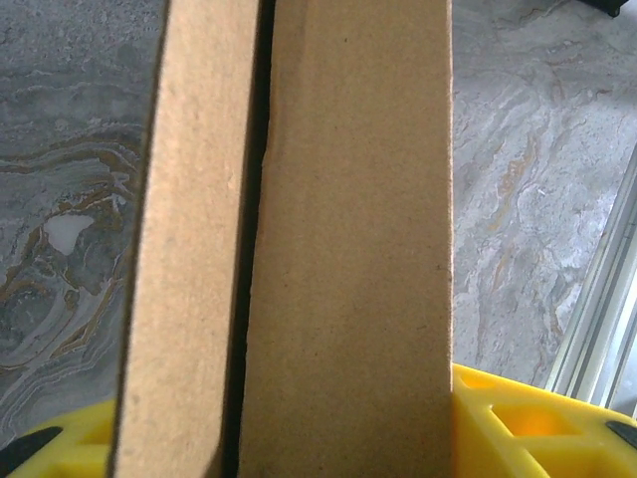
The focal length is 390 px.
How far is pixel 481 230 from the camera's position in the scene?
9.98 inches

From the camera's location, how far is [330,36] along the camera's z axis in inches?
3.08

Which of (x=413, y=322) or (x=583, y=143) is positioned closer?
(x=413, y=322)

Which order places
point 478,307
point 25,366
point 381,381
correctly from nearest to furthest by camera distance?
point 381,381 → point 25,366 → point 478,307

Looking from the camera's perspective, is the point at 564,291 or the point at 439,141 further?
the point at 564,291

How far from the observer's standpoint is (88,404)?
18.6 cm

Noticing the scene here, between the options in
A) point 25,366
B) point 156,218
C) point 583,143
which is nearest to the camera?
point 156,218

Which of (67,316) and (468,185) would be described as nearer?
(67,316)

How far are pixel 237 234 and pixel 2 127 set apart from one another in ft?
0.63

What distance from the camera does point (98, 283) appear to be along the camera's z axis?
192mm

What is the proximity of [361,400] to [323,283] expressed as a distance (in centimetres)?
2.2

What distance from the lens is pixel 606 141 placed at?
290 mm

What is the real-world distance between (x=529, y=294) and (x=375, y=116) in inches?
9.09

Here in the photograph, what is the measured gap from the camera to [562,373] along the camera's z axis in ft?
0.86

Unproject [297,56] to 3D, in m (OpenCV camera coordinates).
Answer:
(-0.005, -0.037, 0.078)

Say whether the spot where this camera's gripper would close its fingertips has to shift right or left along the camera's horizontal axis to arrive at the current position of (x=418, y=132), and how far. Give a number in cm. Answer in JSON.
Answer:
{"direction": "right", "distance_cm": 1.7}

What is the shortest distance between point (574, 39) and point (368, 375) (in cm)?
33.5

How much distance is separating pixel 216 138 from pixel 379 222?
3.2cm

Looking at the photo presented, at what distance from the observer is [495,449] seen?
58 millimetres

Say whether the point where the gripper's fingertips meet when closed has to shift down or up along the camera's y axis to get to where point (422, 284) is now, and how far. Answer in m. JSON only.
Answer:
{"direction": "up", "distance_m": 0.027}

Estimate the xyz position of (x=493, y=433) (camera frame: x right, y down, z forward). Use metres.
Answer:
(0.027, 0.030, 0.061)

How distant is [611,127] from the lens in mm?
292

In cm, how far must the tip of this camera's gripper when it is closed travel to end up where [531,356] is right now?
21.6

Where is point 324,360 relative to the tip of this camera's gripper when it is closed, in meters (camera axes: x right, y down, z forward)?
(-0.001, -0.013, -0.023)

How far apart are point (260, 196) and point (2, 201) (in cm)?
17.9

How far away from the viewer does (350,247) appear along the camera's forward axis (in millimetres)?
72

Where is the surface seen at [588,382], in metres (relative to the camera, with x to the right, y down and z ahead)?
(0.183, 0.099, 0.267)
